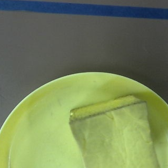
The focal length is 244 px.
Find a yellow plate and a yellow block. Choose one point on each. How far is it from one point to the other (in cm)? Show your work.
Yellow plate: at (30, 146), depth ≈ 23.3 cm
Yellow block: at (115, 152), depth ≈ 20.3 cm
Difference in the image plane ≈ 7.8 cm
Depth difference = 23.3 − 20.3 = 3.0 cm
Total distance = √(difference in the image plane² + depth difference²) = √(7.8² + 3.0²) = 8.4 cm
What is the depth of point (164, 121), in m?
0.233
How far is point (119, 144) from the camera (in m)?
0.203
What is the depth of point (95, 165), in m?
0.204
